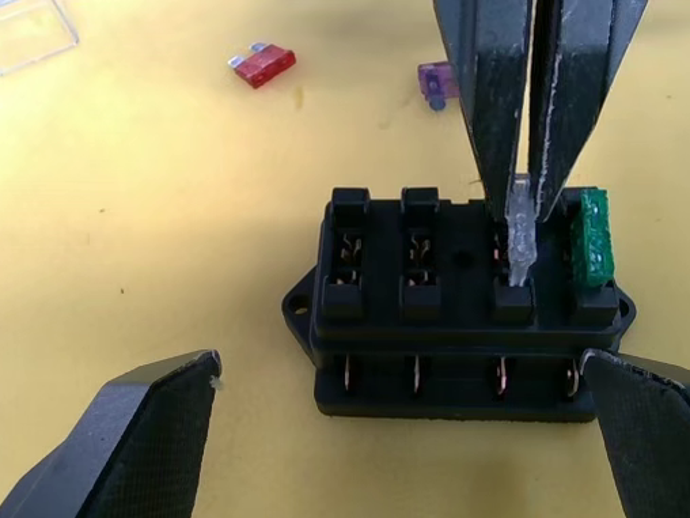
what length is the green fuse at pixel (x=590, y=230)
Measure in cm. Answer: 1.9 cm
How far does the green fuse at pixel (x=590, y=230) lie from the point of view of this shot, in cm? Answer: 9.9 cm
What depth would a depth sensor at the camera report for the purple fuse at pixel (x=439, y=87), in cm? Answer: 16.5 cm
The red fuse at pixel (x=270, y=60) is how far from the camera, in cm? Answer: 18.0 cm
